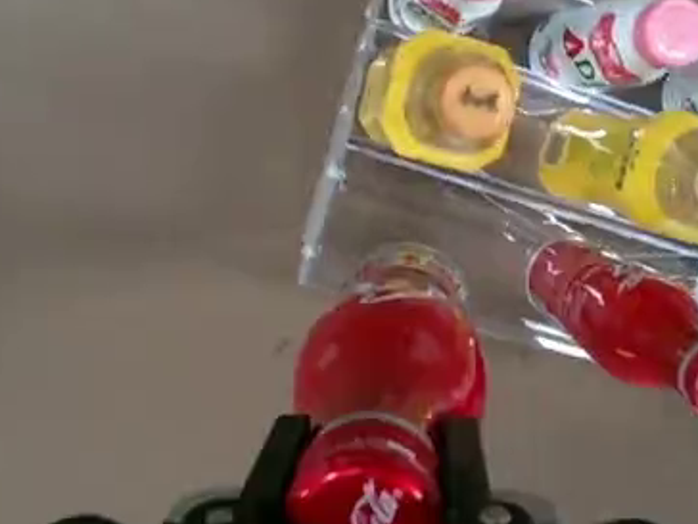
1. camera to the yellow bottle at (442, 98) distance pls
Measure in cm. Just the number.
29.1
